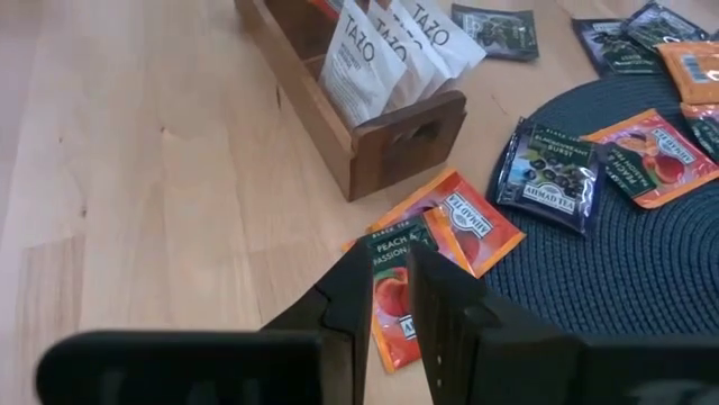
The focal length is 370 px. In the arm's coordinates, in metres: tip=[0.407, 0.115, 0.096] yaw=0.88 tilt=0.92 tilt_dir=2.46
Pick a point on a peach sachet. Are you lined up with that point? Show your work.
Peach sachet: at (391, 295)
Where the gripper would land if lowered vertically: (380, 337)
Offset right in the image: about 0.006 m
Offset up in the image: about 0.022 m
Image right, in the arm's axes = (cos(yaw), sin(yaw)) = (cos(0.88), sin(0.88)) = (0.637, 0.771)
Image up, in the arm's axes = (-sin(yaw), cos(yaw)) = (-0.771, 0.637)
Move = offset right * image right + offset up * image up = 0.006 * (0.637, 0.771) + 0.022 * (-0.771, 0.637) = (-0.013, 0.019) m
Target = tip + move = (0.407, 0.115) + (-0.013, 0.019) = (0.394, 0.134) m
Distance to move = sqrt((-0.013)^2 + 0.019^2) = 0.023 m
Lined up (within 0.02 m)? 0.023 >= 0.02, so no
